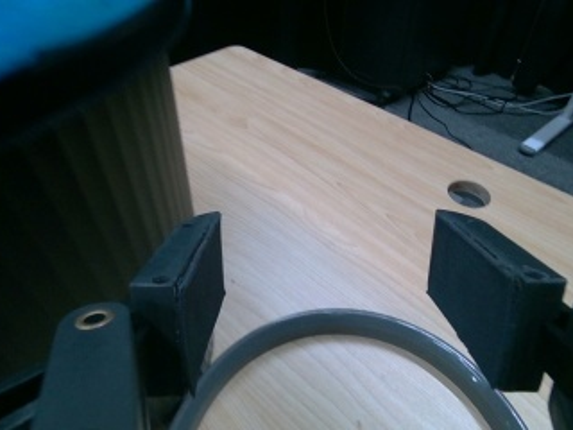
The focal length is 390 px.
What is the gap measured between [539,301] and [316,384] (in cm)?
26.7

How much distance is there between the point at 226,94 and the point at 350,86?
1392 mm

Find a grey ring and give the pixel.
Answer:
(346, 326)

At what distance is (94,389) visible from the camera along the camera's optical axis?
0.162 ft

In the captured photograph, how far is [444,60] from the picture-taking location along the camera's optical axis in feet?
6.556

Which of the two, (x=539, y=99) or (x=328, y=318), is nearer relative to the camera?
(x=328, y=318)

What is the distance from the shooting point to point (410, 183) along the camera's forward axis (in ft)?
1.552

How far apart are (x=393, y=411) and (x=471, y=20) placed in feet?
7.351

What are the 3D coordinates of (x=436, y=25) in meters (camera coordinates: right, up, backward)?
(0.681, 0.859, -1.746)

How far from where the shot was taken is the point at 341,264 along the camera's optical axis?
0.388m

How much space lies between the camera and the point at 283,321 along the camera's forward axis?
12.58 inches

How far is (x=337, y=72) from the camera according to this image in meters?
1.871

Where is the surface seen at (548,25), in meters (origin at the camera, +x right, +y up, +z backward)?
(1.211, 0.872, -1.755)

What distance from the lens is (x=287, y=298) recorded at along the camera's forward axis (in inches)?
14.20

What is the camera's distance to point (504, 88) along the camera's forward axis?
200.5 centimetres

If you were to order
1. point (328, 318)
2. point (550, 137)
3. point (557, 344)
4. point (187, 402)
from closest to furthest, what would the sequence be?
point (557, 344) < point (187, 402) < point (328, 318) < point (550, 137)

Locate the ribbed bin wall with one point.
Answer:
(51, 205)

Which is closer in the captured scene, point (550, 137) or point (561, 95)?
point (550, 137)

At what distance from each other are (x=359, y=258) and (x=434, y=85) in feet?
6.167
